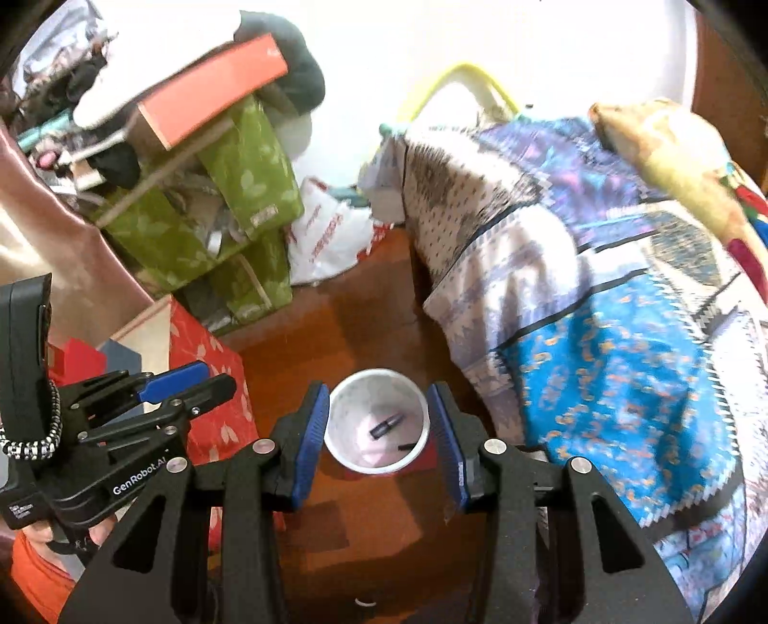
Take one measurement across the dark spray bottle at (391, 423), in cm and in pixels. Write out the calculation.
True size ≈ 8.5 cm
Endpoints: (371, 436), (404, 415)
Size in the image = sqrt((404 - 371)^2 + (436 - 415)^2) = 39 px
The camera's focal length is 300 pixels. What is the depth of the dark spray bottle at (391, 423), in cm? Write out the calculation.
Distance = focal length * true size / size in the image = 300 * 8.5 / 39 = 65.4 cm
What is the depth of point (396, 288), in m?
0.857
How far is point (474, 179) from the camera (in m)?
0.288
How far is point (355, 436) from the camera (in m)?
0.617
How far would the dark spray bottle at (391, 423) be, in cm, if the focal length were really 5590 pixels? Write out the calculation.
Distance = focal length * true size / size in the image = 5590 * 8.5 / 39 = 1218.3 cm
